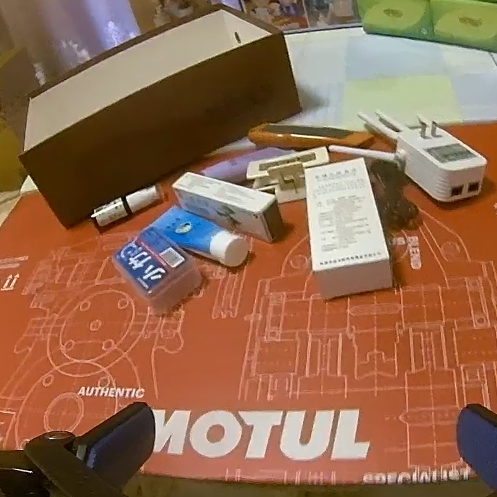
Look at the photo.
(1) Which way across the photo must the white wireless repeater be dragged so that it reaches the tall white box @ [351, 259]? Answer right or left.
Solution: left
(2) In the image, to move the white wireless repeater to the tall white box @ [351, 259], is the direction down or up?
Solution: down
(3) Is the 3 centimeters opening of the gripper too small for the tall white box @ [351, 259]?
Solution: yep
